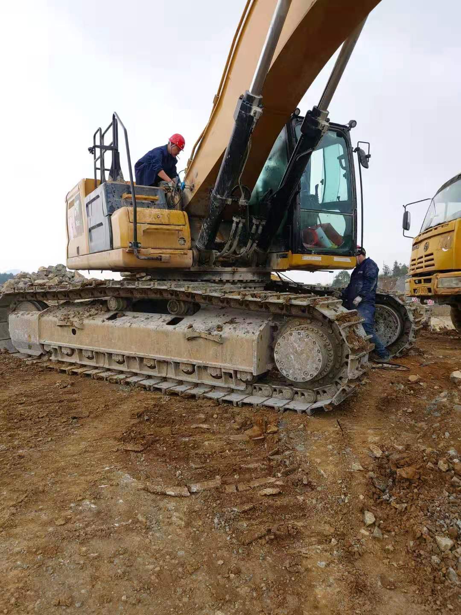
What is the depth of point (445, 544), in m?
2.375
